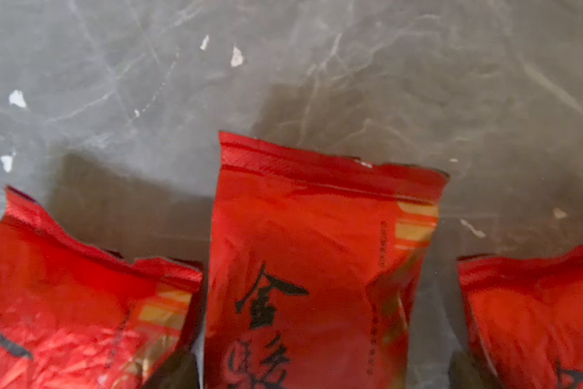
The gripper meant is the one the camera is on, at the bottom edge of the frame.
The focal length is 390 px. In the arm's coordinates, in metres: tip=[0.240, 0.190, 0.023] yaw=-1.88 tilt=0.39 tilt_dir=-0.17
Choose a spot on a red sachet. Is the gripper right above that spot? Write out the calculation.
Red sachet: pixel (325, 225)
Spot straight below the gripper: (318, 372)
Gap right in the picture ≈ 0.001 m
Gap up in the picture ≈ 0.034 m
Picture right, in the arm's axes = (cos(yaw), sin(yaw)) = (cos(-1.88), sin(-1.88)) = (-0.304, -0.953)
Picture up, in the arm's axes = (-sin(yaw), cos(yaw)) = (0.953, -0.304)
Move = gap right × picture right + gap up × picture up = 0.001 × (-0.304, -0.953) + 0.034 × (0.953, -0.304) = (0.032, -0.011) m
Target = tip + move = (0.240, 0.190) + (0.032, -0.011) = (0.272, 0.179) m
Distance to move = √(0.032² + (-0.011)²) = 0.034 m
Lined up (within 0.02 m)? 0.034 ≥ 0.02, so no
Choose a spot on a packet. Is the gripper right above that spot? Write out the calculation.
Packet: pixel (67, 323)
Spot straight below the gripper: (318, 372)
Gap right in the picture ≈ -0.062 m
Gap up in the picture ≈ 0.012 m
Picture right, in the arm's axes = (cos(yaw), sin(yaw)) = (cos(-1.88), sin(-1.88)) = (-0.304, -0.953)
Picture up, in the arm's axes = (-sin(yaw), cos(yaw)) = (0.953, -0.304)
Move = gap right × picture right + gap up × picture up = -0.062 × (-0.304, -0.953) + 0.012 × (0.953, -0.304) = (0.030, 0.055) m
Target = tip + move = (0.240, 0.190) + (0.030, 0.055) = (0.270, 0.245) m
Distance to move = √(0.030² + 0.055²) = 0.063 m
Lined up (within 0.02 m)? 0.063 ≥ 0.02, so no
